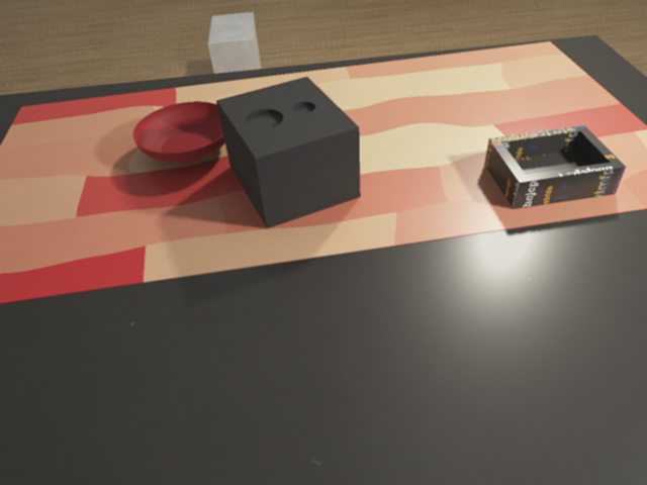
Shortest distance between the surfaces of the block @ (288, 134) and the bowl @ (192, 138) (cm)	0.9
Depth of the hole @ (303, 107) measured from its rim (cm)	0.4
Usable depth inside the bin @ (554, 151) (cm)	1.9
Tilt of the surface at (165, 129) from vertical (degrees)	55
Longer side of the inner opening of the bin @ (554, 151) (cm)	7.1
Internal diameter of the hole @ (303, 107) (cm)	1.9
